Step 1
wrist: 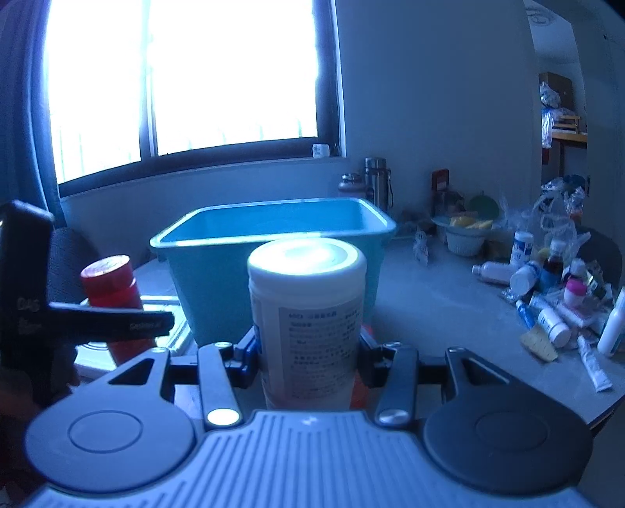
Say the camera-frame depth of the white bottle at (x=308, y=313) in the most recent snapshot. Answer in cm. 8.6 cm
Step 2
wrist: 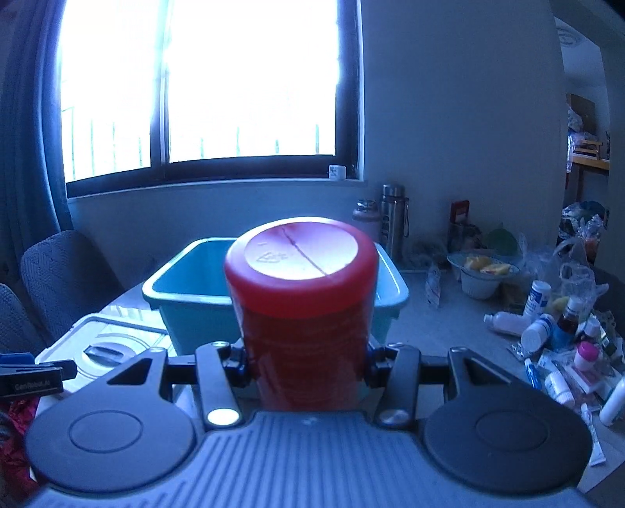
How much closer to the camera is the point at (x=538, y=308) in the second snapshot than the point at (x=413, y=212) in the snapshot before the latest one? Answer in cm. 43.9 cm
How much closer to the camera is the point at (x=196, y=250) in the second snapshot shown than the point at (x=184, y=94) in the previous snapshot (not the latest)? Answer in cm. 46.9 cm
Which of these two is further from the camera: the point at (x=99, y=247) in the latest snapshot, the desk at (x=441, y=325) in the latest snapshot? the point at (x=99, y=247) in the latest snapshot
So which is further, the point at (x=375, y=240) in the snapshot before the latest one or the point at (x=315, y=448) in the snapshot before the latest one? the point at (x=375, y=240) in the snapshot before the latest one
